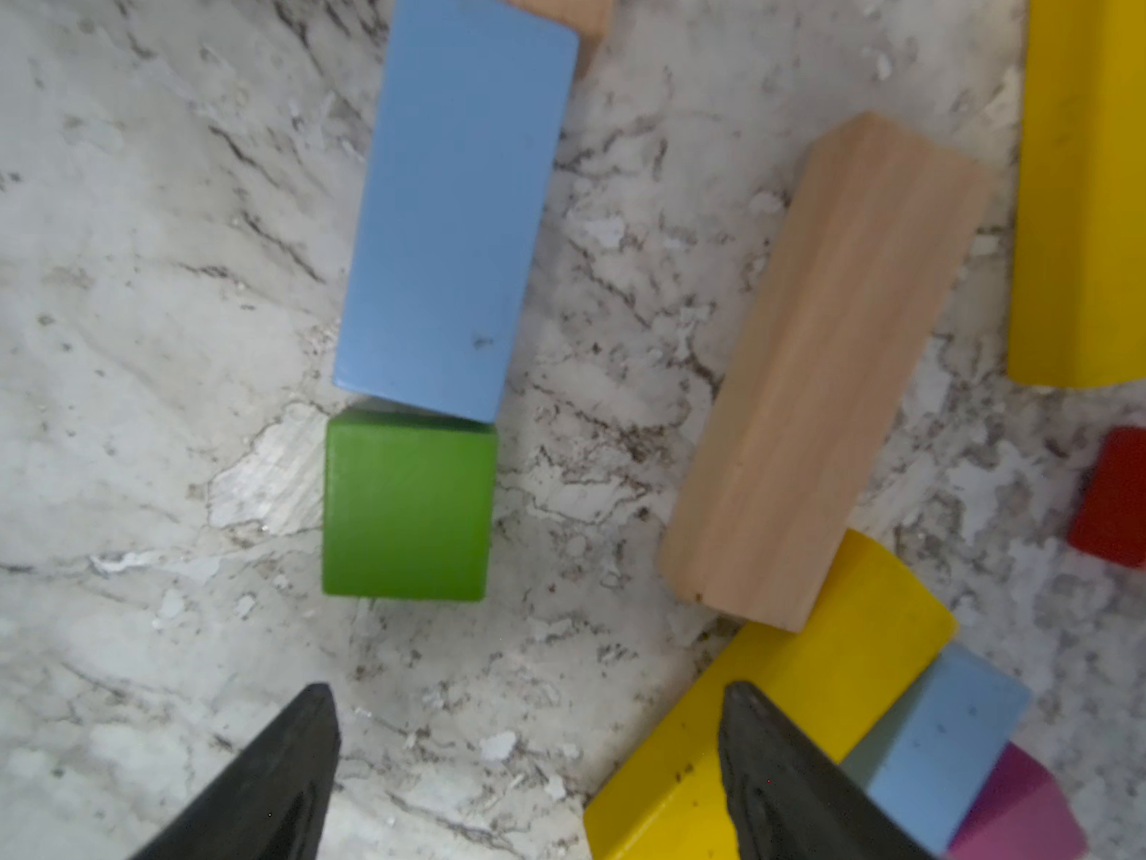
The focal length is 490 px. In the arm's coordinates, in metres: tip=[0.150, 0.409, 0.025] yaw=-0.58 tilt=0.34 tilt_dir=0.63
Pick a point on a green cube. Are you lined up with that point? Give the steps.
Green cube: at (407, 506)
Spot straight below the gripper: (509, 662)
Error right in the picture ~ -0.020 m
Error up in the picture ~ 0.040 m
Picture right, in the arm's axes = (cos(yaw), sin(yaw)) = (cos(-0.58), sin(-0.58)) = (0.836, -0.548)
Picture up, in the arm's axes = (-sin(yaw), cos(yaw)) = (0.548, 0.836)
Move = error right * picture right + error up * picture up = -0.020 * (0.836, -0.548) + 0.040 * (0.548, 0.836) = (0.005, 0.044) m
Goal = tip + move = (0.150, 0.409) + (0.005, 0.044) = (0.155, 0.453) m
Distance to move = sqrt(0.005**2 + 0.044**2) = 0.044 m
Lined up (within 0.02 m)? 0.044 >= 0.02, so no
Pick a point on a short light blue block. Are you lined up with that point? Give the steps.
Short light blue block: at (942, 722)
Spot straight below the gripper: (509, 662)
Error right in the picture ~ 0.097 m
Error up in the picture ~ -0.012 m
Picture right, in the arm's axes = (cos(yaw), sin(yaw)) = (cos(-0.58), sin(-0.58)) = (0.836, -0.548)
Picture up, in the arm's axes = (-sin(yaw), cos(yaw)) = (0.548, 0.836)
Move = error right * picture right + error up * picture up = 0.097 * (0.836, -0.548) + (-0.012) * (0.548, 0.836) = (0.075, -0.063) m
Goal = tip + move = (0.150, 0.409) + (0.075, -0.063) = (0.225, 0.346) m
Distance to move = sqrt(0.075**2 + (-0.063)**2) = 0.098 m
Lined up (within 0.02 m)? 0.098 >= 0.02, so no
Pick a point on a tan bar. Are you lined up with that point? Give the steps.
Tan bar: at (821, 371)
Spot straight below the gripper: (509, 662)
Error right in the picture ~ 0.056 m
Error up in the picture ~ 0.062 m
Picture right, in the arm's axes = (cos(yaw), sin(yaw)) = (cos(-0.58), sin(-0.58)) = (0.836, -0.548)
Picture up, in the arm's axes = (-sin(yaw), cos(yaw)) = (0.548, 0.836)
Move = error right * picture right + error up * picture up = 0.056 * (0.836, -0.548) + 0.062 * (0.548, 0.836) = (0.081, 0.021) m
Goal = tip + move = (0.150, 0.409) + (0.081, 0.021) = (0.231, 0.430) m
Distance to move = sqrt(0.081**2 + 0.021**2) = 0.084 m
Lined up (within 0.02 m)? 0.084 >= 0.02, so no
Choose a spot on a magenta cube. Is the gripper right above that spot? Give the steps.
Magenta cube: at (1019, 821)
Spot straight below the gripper: (509, 662)
Error right in the picture ~ 0.122 m
Error up in the picture ~ -0.038 m
Picture right, in the arm's axes = (cos(yaw), sin(yaw)) = (cos(-0.58), sin(-0.58)) = (0.836, -0.548)
Picture up, in the arm's axes = (-sin(yaw), cos(yaw)) = (0.548, 0.836)
Move = error right * picture right + error up * picture up = 0.122 * (0.836, -0.548) + (-0.038) * (0.548, 0.836) = (0.081, -0.099) m
Goal = tip + move = (0.150, 0.409) + (0.081, -0.099) = (0.231, 0.310) m
Distance to move = sqrt(0.081**2 + (-0.099)**2) = 0.128 m
Lined up (within 0.02 m)? 0.128 >= 0.02, so no
